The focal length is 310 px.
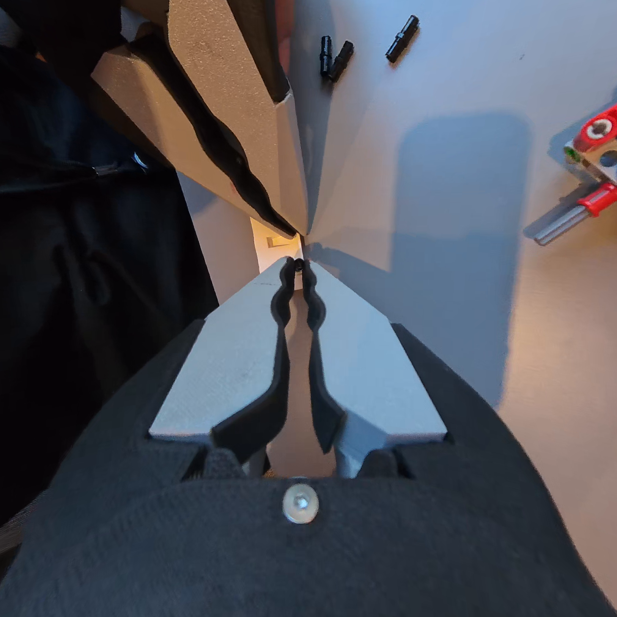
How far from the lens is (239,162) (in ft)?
0.433

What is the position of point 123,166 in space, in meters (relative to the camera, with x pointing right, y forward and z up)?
(-0.142, 0.223, 0.109)

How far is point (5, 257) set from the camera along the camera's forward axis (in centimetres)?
17.2

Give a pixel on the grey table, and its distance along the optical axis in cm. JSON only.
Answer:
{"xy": [448, 8], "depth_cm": 11.9}

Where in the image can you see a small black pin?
[298,265]

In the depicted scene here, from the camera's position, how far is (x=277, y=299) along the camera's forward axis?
0.106 m

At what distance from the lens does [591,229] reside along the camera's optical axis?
0.110 m

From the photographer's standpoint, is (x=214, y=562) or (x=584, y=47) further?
(x=584, y=47)

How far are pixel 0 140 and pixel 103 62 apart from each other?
0.446ft

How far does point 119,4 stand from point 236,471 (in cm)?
14.5

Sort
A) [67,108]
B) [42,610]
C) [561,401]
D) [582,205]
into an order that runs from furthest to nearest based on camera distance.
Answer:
[67,108] → [561,401] → [582,205] → [42,610]

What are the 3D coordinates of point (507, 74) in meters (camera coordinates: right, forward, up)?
(0.075, 0.114, 0.090)

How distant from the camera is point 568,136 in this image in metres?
0.109

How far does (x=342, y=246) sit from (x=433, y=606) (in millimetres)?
132

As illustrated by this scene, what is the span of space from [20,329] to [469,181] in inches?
9.83

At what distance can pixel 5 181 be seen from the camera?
0.174 metres

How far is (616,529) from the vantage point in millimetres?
119

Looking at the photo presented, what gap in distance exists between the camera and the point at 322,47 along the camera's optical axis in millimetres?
138

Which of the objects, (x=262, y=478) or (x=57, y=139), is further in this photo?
(x=57, y=139)
